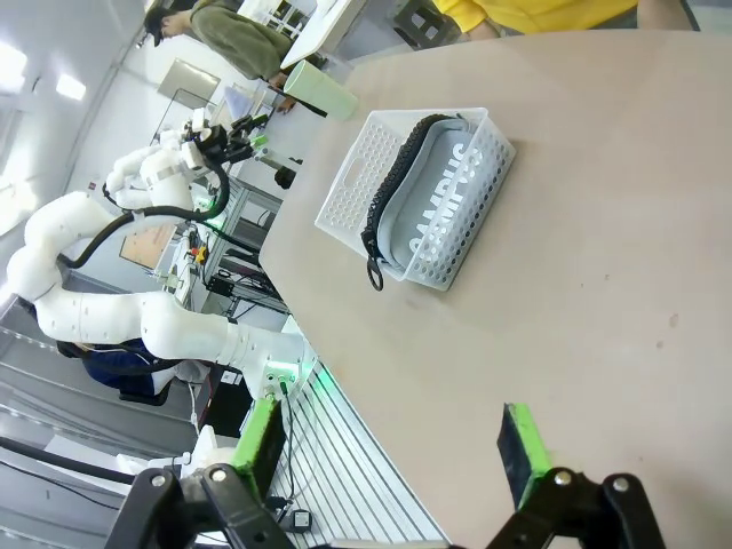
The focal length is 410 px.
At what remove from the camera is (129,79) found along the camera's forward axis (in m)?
3.80

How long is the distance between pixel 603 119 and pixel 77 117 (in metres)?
4.50

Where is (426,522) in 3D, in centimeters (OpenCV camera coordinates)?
(8.8, 35.1, 53.7)

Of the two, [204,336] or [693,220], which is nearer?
[693,220]

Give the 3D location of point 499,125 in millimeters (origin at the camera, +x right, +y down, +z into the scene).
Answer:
(173, -208, 495)

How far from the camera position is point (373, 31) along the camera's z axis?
10.323 ft

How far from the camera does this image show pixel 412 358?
49.3cm

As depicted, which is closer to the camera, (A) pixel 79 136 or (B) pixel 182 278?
(B) pixel 182 278

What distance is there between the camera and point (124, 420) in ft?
9.89

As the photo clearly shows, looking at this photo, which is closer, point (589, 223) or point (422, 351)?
point (589, 223)

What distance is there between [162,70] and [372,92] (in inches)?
174.25

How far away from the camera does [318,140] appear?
1.02m

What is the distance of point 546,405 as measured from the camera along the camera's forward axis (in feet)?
1.09

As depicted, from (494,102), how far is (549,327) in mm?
334

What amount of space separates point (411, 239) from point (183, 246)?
245.7cm

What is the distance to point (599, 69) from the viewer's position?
38.0cm

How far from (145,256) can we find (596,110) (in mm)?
3246

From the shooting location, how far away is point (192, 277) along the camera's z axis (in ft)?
7.33

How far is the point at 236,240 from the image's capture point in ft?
6.71

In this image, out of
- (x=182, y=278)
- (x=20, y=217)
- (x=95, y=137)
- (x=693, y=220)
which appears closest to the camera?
(x=693, y=220)

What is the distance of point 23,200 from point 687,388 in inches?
162.70

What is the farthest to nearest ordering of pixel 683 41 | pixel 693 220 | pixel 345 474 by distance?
pixel 345 474 → pixel 683 41 → pixel 693 220

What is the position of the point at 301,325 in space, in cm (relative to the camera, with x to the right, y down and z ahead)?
(-12.1, 7.6, 75.9)
